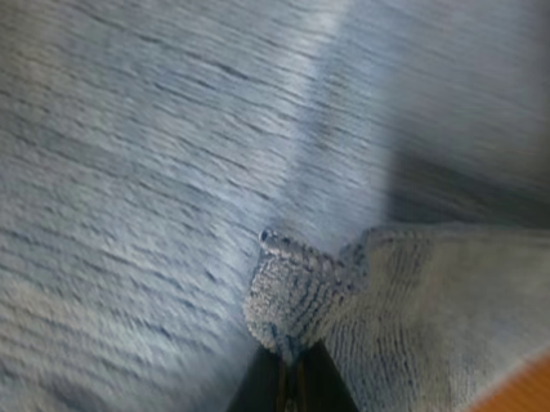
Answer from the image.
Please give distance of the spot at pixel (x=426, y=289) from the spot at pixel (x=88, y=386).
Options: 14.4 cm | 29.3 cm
14.4 cm
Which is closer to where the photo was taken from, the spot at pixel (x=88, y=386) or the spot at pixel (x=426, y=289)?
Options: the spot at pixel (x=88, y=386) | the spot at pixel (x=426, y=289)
the spot at pixel (x=426, y=289)
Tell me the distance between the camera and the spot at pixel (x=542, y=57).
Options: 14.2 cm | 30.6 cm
14.2 cm
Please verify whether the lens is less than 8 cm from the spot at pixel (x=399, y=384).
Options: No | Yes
No
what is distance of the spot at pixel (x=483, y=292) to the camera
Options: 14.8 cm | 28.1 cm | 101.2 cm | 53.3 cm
14.8 cm
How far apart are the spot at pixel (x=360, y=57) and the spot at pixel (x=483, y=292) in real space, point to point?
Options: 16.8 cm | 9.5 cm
9.5 cm
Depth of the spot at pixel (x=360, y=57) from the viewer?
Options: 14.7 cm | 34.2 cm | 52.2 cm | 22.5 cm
14.7 cm
